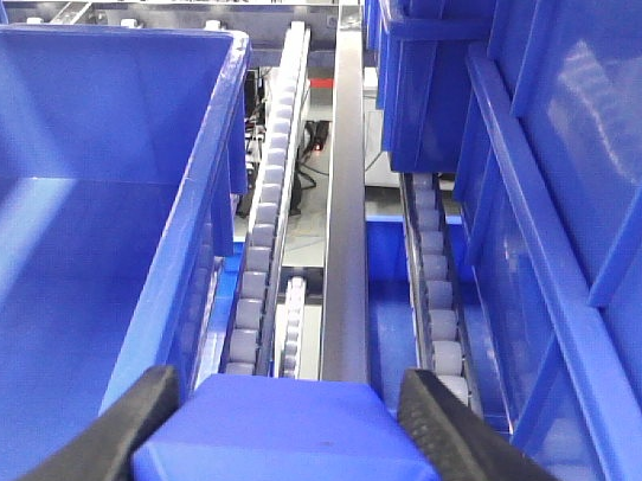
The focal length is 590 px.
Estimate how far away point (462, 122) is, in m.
0.615
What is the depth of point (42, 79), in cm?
59.1
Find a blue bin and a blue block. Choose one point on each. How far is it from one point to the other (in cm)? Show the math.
Blue bin: pixel (79, 153), depth ≈ 64.7 cm
Blue block: pixel (271, 473), depth ≈ 7.8 cm
Offset across the image ≈ 27.5 cm
Depth offset = 64.7 - 7.8 = 56.9 cm
Distance = √(offset across the image² + depth offset²) = √(27.5² + 56.9²) = 63.2 cm
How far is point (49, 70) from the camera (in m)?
0.584
